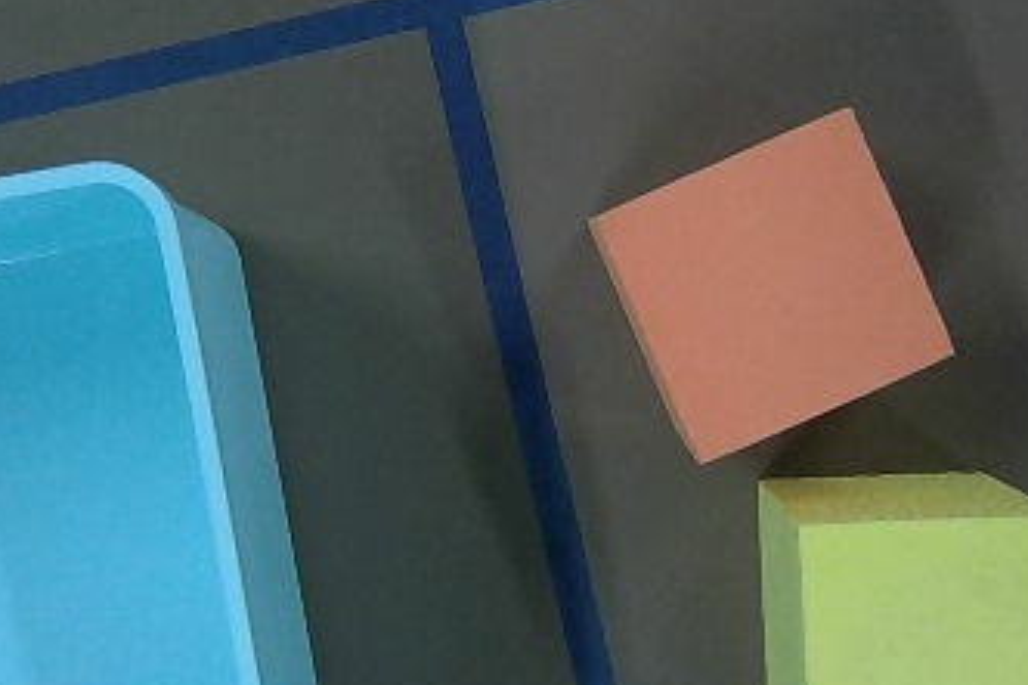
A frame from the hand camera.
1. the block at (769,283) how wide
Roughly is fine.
roughly 6 centimeters
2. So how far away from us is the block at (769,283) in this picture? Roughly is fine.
roughly 32 centimeters
